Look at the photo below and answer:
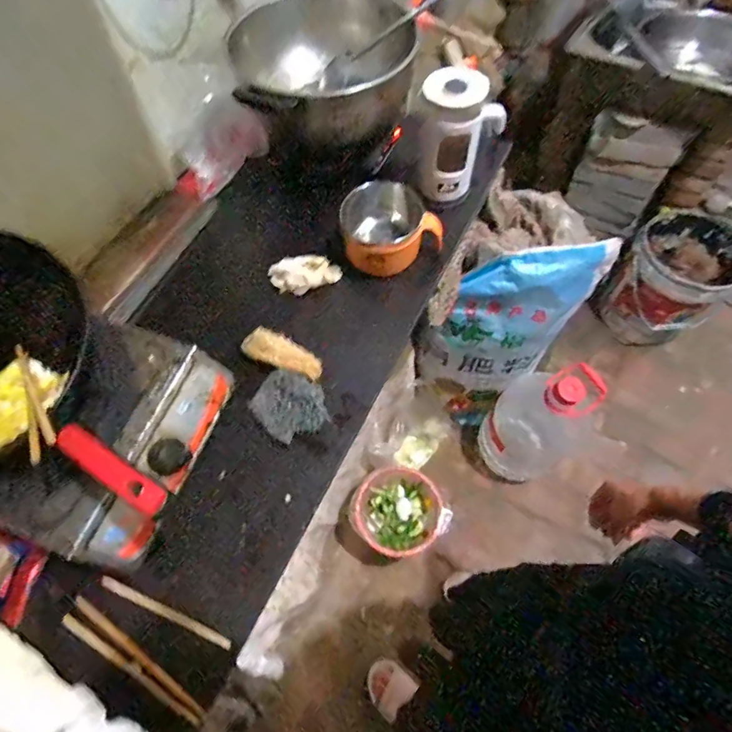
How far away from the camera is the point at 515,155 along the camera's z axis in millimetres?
1788

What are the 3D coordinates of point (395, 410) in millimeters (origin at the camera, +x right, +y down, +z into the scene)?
(85, 128, 1323)

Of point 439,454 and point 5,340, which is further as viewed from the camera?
point 439,454

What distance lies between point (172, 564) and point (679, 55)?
1.67 meters

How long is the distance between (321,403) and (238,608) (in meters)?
0.29

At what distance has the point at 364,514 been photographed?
1.16m

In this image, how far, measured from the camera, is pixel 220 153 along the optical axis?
94.0 cm

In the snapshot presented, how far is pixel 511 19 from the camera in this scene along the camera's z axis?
5.215 feet

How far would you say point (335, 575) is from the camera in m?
1.22

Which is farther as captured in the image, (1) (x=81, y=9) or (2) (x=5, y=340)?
(1) (x=81, y=9)

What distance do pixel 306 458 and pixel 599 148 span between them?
130.9 cm

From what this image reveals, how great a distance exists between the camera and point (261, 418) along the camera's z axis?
67.8 cm

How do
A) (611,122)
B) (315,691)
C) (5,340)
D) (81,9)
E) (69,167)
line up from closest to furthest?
(5,340)
(81,9)
(69,167)
(315,691)
(611,122)

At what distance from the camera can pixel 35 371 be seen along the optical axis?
1.898ft

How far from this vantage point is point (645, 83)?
1139 millimetres

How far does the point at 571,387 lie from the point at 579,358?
66.4 cm

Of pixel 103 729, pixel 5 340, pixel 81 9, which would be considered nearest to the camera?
pixel 103 729

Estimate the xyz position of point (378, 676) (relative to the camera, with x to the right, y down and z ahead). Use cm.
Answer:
(3.2, 76.9, 112.3)

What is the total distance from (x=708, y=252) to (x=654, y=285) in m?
0.26

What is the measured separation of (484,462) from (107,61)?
1.26 metres

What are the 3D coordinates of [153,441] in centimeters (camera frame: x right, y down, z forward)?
(-27.3, 9.8, 58.4)

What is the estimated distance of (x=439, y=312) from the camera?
939 mm

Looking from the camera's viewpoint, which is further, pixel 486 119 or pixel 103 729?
pixel 486 119
